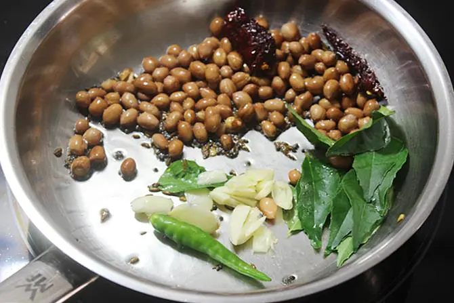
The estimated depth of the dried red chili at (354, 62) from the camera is 20.0 inches.
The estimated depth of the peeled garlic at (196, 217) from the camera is 17.9 inches.
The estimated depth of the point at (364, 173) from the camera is 17.9 inches.
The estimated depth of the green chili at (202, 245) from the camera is 17.4 inches.
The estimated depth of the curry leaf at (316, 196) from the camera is 18.1 inches.
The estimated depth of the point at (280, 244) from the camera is 18.2 inches.
